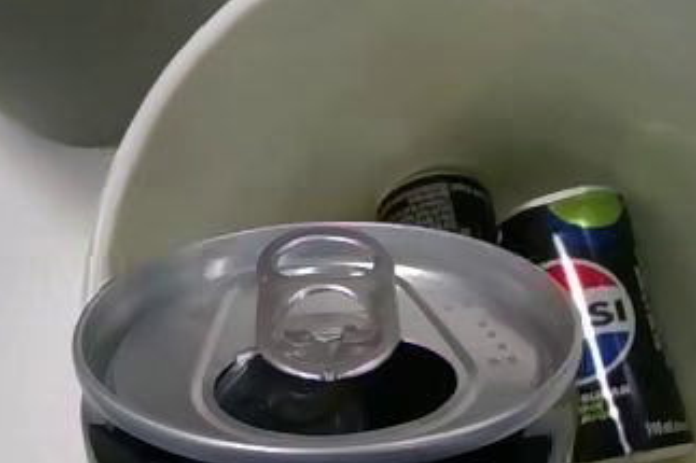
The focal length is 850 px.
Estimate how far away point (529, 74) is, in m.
0.295
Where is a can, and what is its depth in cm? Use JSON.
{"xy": [625, 388], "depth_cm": 30.5}
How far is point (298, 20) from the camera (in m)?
0.247
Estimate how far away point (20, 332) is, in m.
0.466
